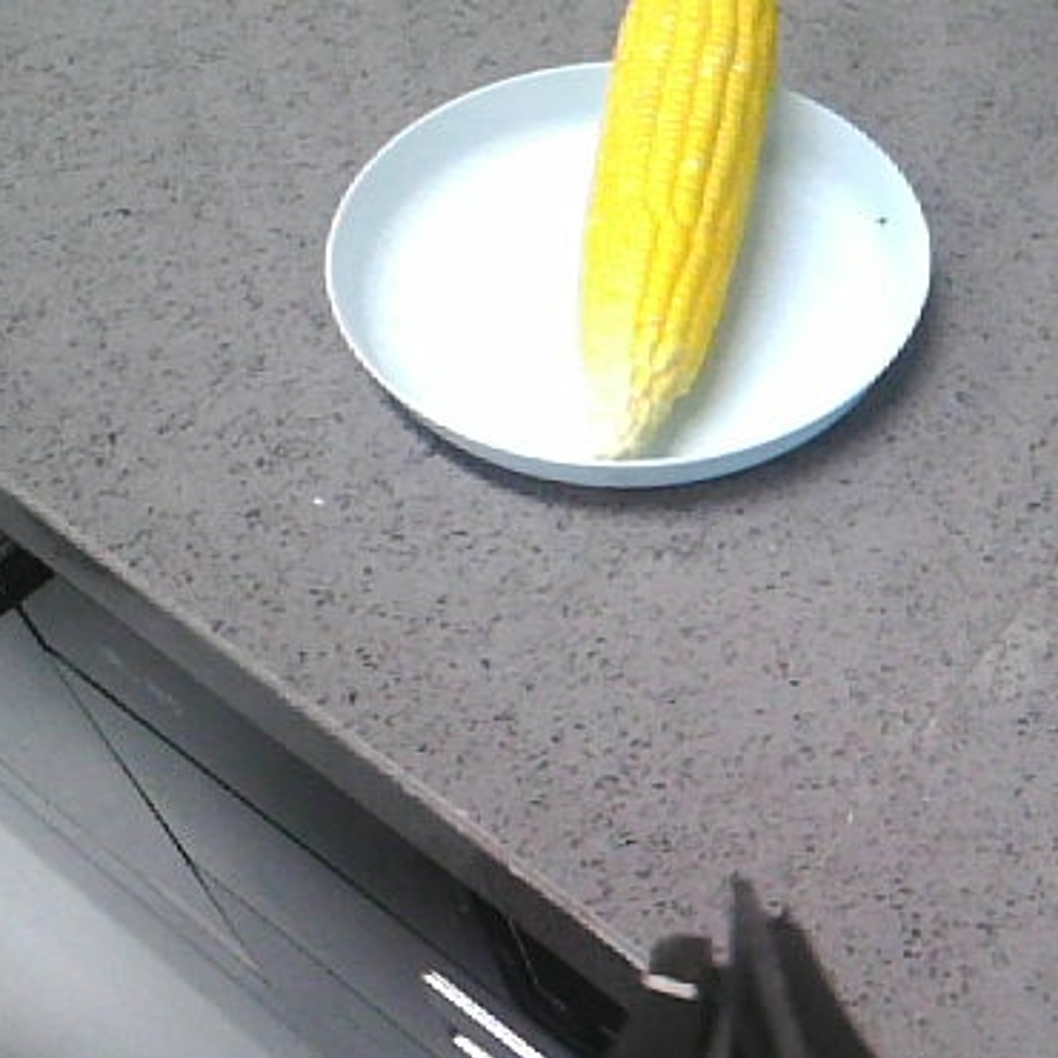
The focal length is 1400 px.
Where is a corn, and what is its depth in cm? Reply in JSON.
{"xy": [699, 58], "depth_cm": 43.4}
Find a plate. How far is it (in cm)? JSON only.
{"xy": [456, 227], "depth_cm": 46.6}
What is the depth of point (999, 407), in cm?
42.7
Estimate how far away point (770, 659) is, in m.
0.37
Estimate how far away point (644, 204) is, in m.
0.41
